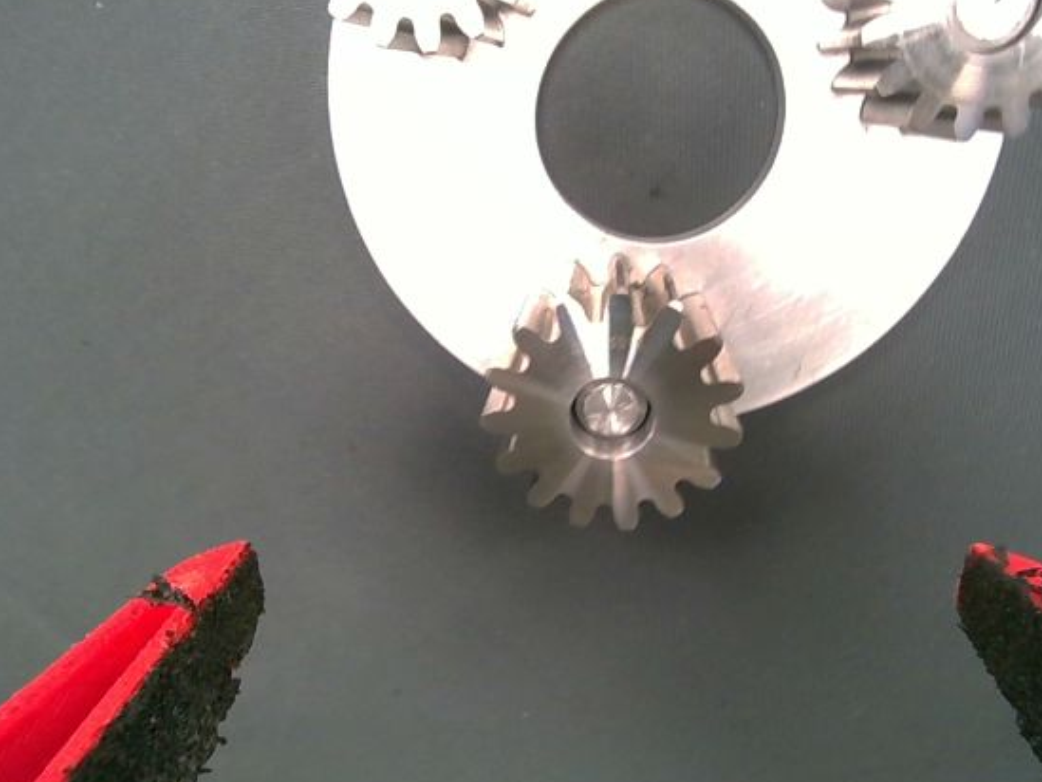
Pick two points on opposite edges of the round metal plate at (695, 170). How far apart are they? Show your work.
Actual span: about 13.3 cm
Edges: (340, 170), (993, 170)
Span in the image = 993 - 340 = 653 px
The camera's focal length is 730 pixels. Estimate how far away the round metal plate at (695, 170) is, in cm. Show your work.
Depth = focal length * actual span / span in the image = 730 * 13.3 / 653 = 14.9 cm
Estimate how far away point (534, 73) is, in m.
0.144
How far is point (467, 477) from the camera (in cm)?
18.7
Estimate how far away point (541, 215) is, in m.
0.154
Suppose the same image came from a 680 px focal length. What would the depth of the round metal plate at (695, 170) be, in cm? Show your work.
Depth = focal length * actual span / span in the image = 680 * 13.3 / 653 = 13.8 cm
